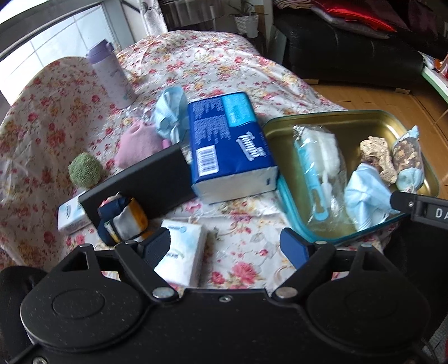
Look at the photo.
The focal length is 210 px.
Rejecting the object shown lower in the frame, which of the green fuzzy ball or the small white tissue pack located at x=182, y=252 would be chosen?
the green fuzzy ball
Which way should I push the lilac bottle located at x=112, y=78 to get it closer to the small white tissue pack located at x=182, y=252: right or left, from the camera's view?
right
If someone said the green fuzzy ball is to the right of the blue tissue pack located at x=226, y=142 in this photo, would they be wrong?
yes
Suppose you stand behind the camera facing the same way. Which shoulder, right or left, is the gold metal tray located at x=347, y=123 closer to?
right
